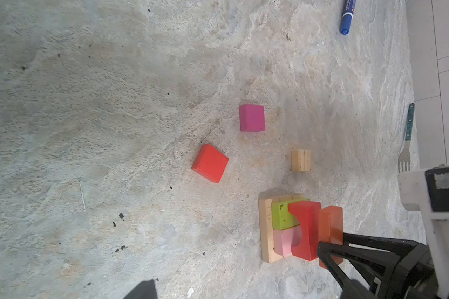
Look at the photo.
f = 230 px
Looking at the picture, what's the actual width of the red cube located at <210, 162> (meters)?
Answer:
About 0.033 m
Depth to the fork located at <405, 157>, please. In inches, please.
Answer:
About 22.9 in
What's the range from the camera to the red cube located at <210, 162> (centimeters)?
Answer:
About 25.4 cm
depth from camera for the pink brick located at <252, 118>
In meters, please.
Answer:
About 0.293 m
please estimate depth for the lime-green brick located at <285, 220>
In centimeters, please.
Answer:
About 29.4 cm
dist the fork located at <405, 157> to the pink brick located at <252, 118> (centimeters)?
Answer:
About 48.2 cm
